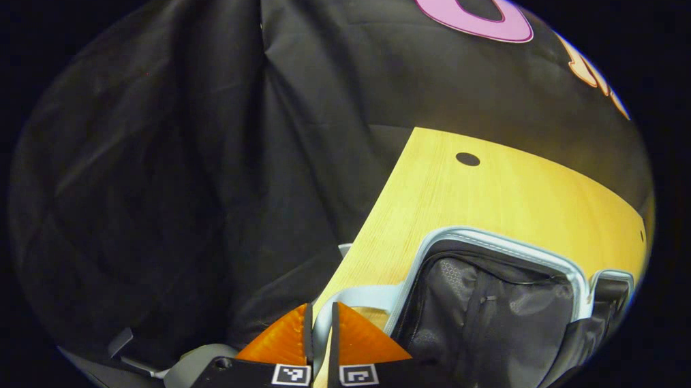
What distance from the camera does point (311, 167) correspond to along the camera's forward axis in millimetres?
698

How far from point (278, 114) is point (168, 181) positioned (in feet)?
1.163

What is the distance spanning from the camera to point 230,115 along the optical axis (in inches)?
18.12

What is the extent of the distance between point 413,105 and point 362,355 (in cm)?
54.5

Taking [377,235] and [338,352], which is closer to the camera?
[338,352]

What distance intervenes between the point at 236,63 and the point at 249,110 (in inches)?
6.27

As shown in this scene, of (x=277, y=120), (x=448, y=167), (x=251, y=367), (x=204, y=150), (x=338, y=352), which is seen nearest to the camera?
(x=251, y=367)

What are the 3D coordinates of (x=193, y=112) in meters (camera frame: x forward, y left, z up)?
(0.379, 0.338, 0.227)

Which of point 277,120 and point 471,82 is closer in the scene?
point 471,82

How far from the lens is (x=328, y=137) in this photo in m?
0.624

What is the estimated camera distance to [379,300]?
5.70 inches

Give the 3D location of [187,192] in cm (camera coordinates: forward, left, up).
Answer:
(41.4, 36.6, 1.3)

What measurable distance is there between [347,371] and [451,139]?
48.2 cm

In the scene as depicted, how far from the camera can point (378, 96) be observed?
490 millimetres

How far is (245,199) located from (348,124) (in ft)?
1.203

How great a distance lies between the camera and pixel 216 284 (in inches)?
19.54

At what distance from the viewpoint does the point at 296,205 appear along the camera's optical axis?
69.0 cm

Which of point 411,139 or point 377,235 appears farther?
point 411,139

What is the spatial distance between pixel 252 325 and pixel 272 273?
0.251m

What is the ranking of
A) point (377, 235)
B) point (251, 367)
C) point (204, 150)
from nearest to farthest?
point (251, 367) < point (377, 235) < point (204, 150)

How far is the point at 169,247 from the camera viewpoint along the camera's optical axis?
373mm

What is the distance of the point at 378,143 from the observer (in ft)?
1.964

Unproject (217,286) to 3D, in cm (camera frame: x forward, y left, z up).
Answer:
(49.9, 37.2, -29.8)
